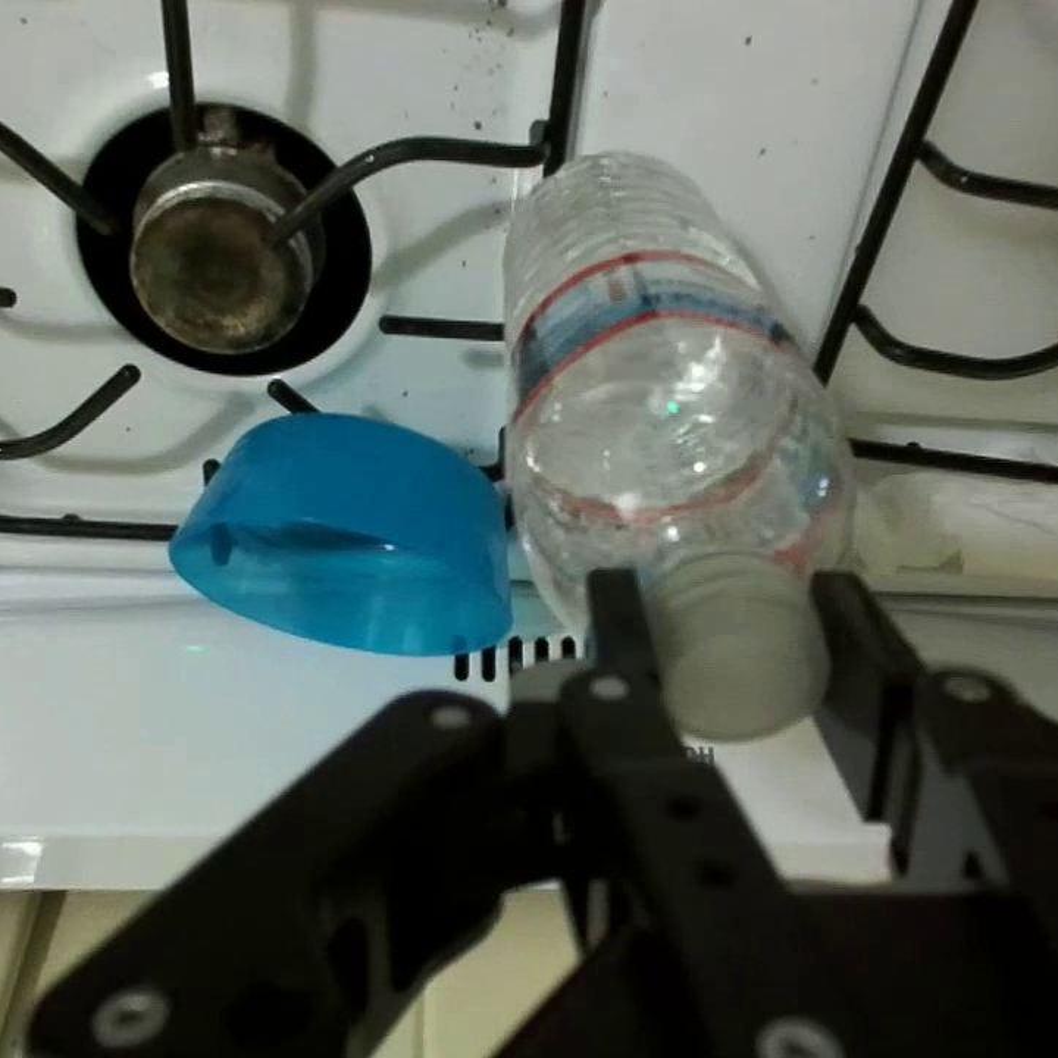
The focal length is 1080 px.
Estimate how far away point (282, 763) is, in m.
0.40
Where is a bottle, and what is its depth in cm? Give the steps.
Pixel: (682, 479)
Opposite edges: (508, 450), (843, 442)
Span in the image = sqrt((843 - 508)^2 + (450 - 442)^2) = 335 px
True span: about 6.0 cm
Distance = focal length * true span / span in the image = 1080 * 6.0 / 335 = 19.3 cm
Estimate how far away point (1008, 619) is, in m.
0.49
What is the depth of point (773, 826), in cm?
41.0
